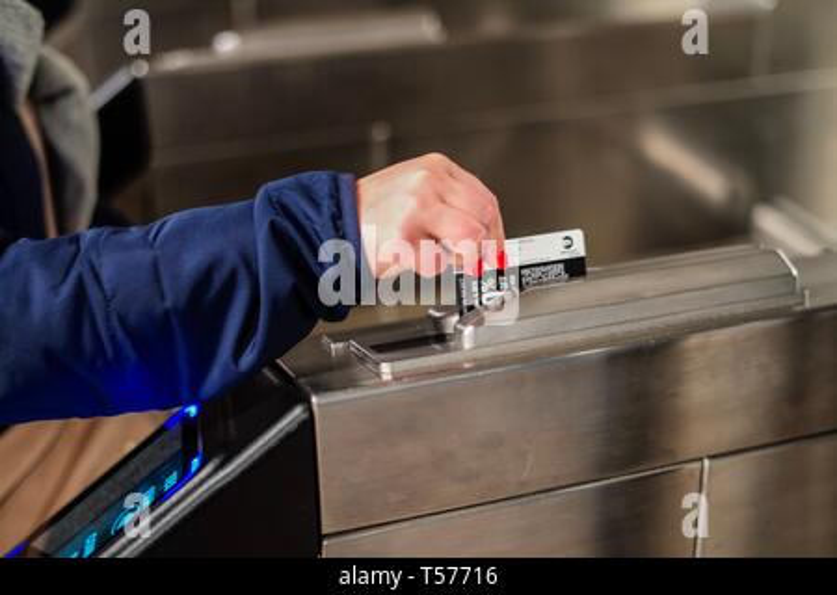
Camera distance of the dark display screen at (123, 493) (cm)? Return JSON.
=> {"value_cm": 122.1}
